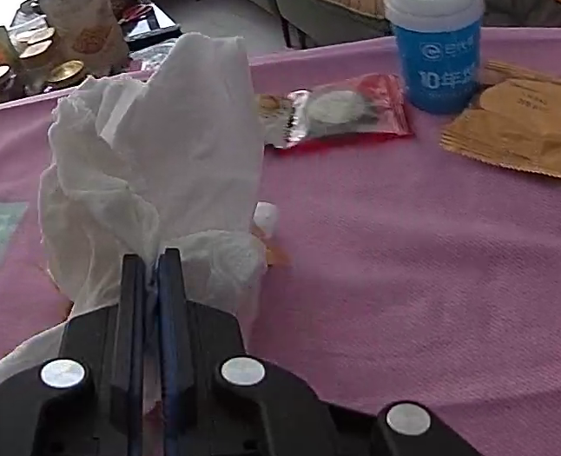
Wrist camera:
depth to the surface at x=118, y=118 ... 5.6 inches.
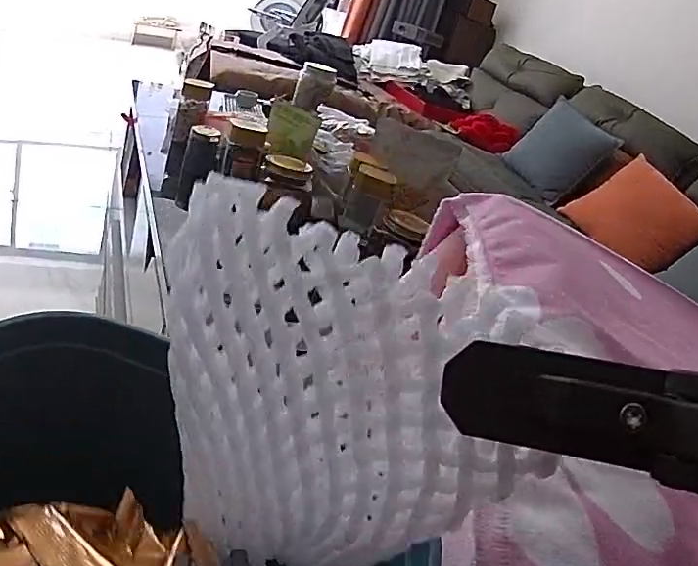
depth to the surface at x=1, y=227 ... 59.6 inches.
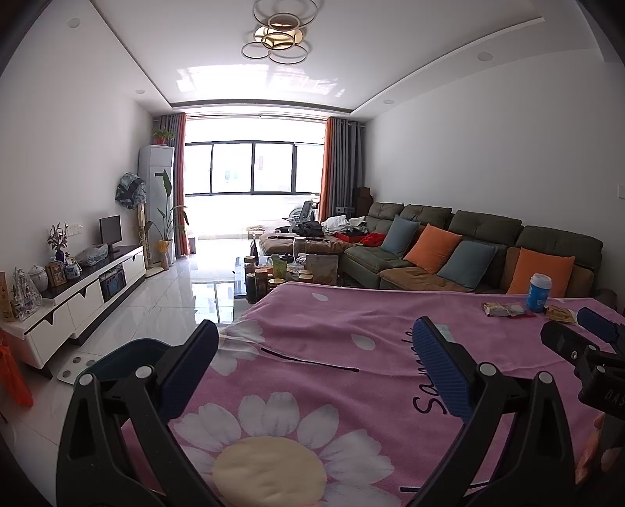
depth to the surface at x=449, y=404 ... 2.5 inches.
